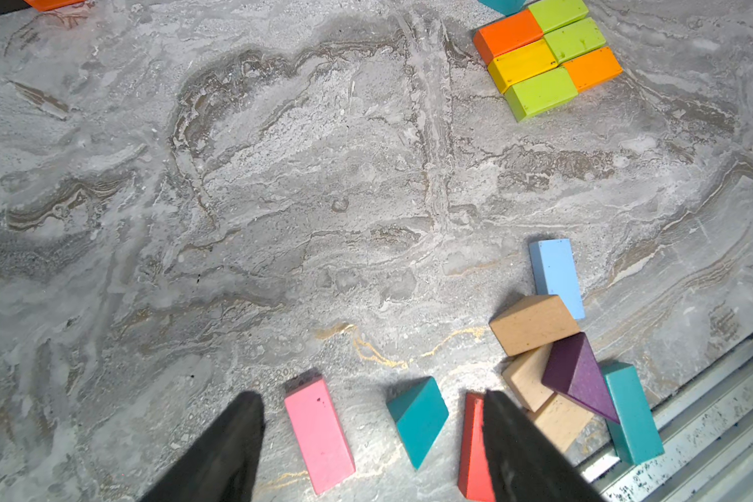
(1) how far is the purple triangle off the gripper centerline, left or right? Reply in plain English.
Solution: 0.134 m to the right, more or less.
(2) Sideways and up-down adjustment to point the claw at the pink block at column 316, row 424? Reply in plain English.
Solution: Slide 0.039 m to the left and 0.129 m down.
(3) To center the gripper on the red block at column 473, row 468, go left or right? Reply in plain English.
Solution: Confirmed: right.
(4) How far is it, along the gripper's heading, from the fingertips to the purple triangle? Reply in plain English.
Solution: I'd say 0.095 m.
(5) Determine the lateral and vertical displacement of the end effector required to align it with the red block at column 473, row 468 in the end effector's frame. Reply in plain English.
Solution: The alignment correction needed for the red block at column 473, row 468 in the gripper frame is 0.069 m to the right and 0.163 m down.
